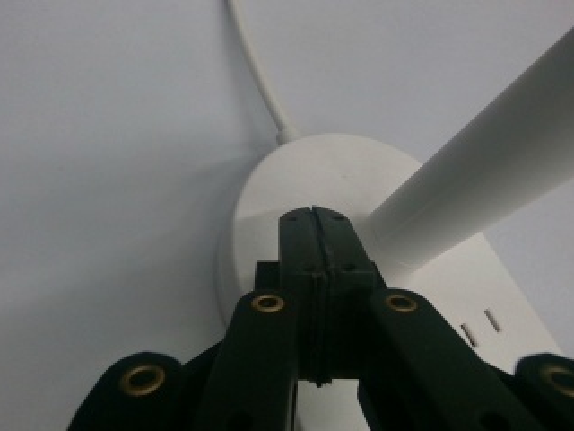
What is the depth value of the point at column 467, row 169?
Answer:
85 mm or so.
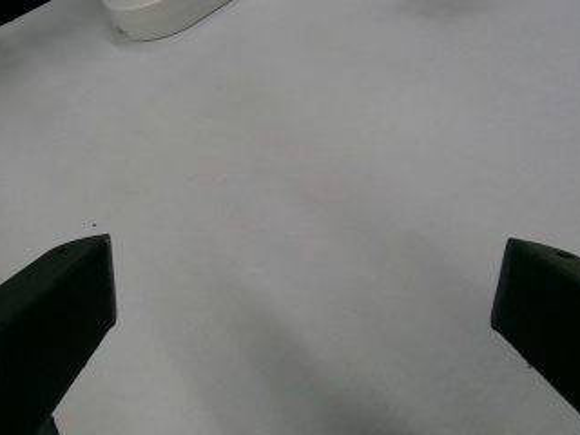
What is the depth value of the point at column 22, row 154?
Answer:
277 mm or so.
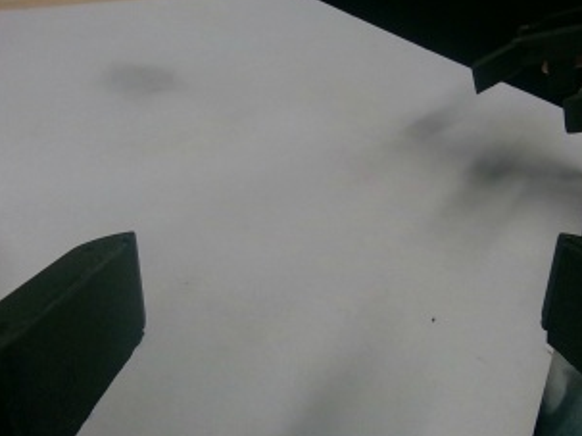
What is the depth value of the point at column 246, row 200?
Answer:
261 mm or so.
